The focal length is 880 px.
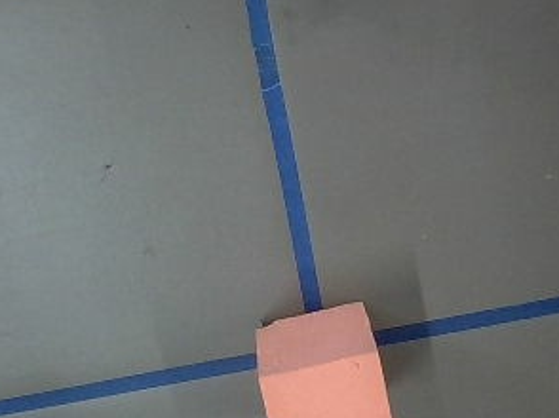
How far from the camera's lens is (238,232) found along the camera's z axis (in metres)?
0.484

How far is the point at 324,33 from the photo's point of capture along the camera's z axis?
0.447 meters

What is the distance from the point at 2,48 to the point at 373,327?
25.2 centimetres

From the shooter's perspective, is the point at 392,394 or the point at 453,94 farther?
the point at 392,394

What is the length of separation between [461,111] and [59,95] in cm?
21.0

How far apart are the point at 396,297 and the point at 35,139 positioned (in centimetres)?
21.5

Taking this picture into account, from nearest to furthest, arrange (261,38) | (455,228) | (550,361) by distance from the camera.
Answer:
(261,38), (455,228), (550,361)

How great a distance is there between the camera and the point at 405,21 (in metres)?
0.447

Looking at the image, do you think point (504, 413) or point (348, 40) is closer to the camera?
point (348, 40)

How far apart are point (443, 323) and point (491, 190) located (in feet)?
0.270

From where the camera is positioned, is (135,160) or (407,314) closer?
(135,160)

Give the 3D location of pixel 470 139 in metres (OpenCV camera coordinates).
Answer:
(0.102, -0.037, 0.470)

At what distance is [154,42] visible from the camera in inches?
17.52

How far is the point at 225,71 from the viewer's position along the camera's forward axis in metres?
0.452

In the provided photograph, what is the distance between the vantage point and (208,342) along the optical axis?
506mm

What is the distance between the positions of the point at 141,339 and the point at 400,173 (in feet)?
0.563

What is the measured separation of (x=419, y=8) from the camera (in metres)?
0.444

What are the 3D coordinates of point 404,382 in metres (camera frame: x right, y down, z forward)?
(0.072, 0.100, 0.520)

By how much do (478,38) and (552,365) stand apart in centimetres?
19.8

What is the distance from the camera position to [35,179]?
0.468 m

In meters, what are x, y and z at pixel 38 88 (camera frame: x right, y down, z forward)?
(-0.124, -0.062, 0.451)

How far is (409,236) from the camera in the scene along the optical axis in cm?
48.9

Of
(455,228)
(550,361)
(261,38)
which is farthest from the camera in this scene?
(550,361)
